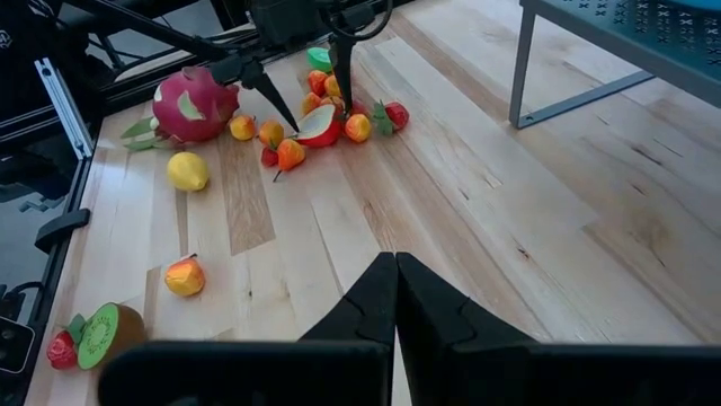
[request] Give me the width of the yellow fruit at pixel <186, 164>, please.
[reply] Just about 43 mm.
